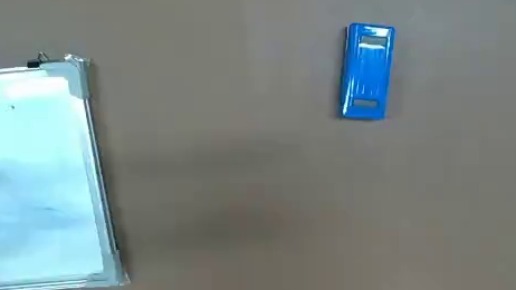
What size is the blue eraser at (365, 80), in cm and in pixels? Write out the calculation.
Actual size ≈ 10.7 cm
Endpoints: (361, 118), (372, 25)
Size in the image = √((372 - 361)² + (118 - 25)²) = 94 px
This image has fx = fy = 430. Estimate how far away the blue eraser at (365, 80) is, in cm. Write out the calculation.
Distance = focal length · actual size / size in the image = 430 · 10.7 / 94 = 48.9 cm
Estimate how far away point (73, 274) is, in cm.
57.4
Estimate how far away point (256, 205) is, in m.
0.569
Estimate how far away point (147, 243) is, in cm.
57.9
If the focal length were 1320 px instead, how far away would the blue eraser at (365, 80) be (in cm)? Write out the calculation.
Distance = focal length · actual size / size in the image = 1320 · 10.7 / 94 = 150.3 cm
